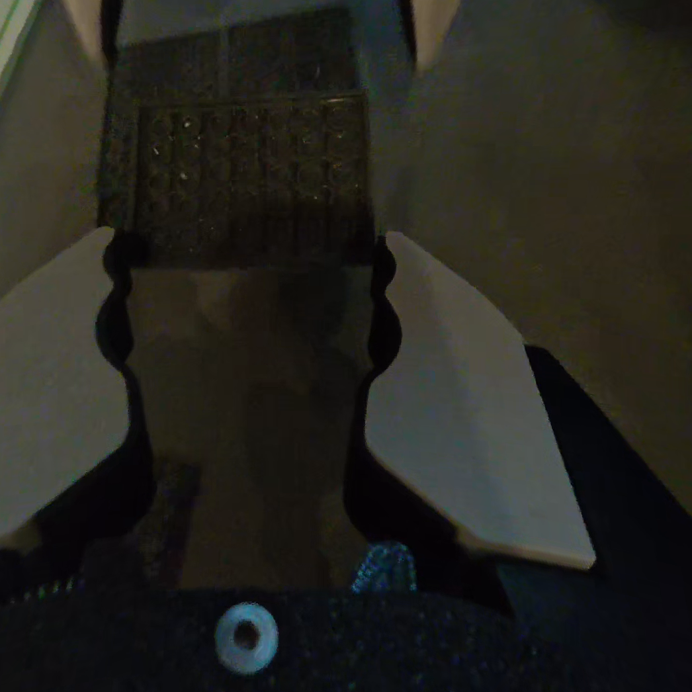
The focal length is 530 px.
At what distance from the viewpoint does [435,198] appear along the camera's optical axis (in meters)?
0.182

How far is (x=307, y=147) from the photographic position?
13.4cm

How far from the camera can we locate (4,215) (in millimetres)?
177

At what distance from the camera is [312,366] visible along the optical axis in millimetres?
172

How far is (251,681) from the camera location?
0.051 metres

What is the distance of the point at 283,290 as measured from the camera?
0.575 feet

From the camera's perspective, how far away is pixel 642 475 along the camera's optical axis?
0.264 ft

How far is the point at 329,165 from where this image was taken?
0.134m

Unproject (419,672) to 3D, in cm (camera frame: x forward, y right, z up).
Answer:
(5.4, 0.6, -2.8)

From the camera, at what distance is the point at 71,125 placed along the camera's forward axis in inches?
7.22
